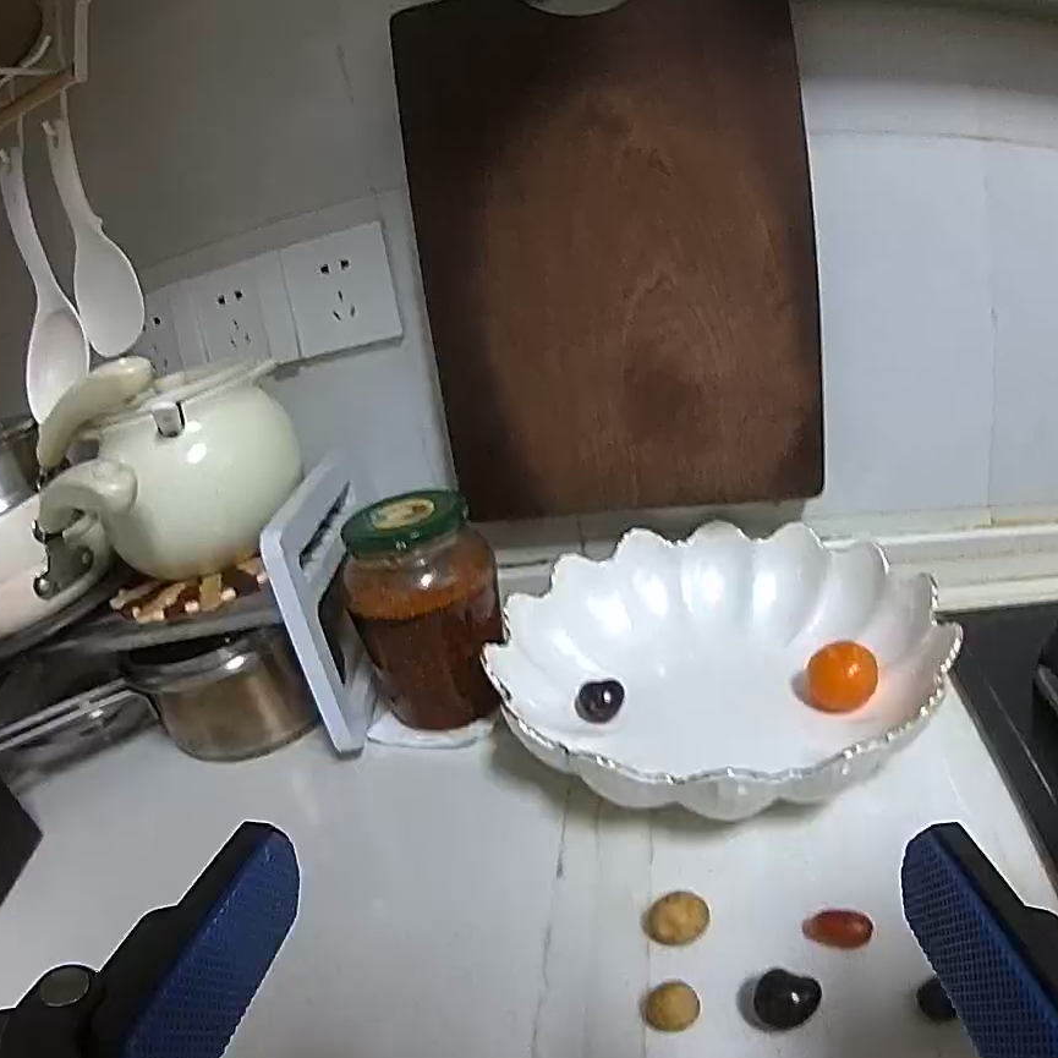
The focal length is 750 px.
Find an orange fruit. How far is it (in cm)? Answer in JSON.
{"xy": [843, 672], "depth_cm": 43.5}
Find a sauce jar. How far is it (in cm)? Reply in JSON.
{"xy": [420, 609], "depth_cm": 44.3}
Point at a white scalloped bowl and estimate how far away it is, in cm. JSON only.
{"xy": [707, 614], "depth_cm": 55.5}
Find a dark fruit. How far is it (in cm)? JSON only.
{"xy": [785, 996], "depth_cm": 27.5}
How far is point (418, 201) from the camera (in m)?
0.442
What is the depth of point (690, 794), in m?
0.347
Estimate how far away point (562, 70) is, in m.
0.393
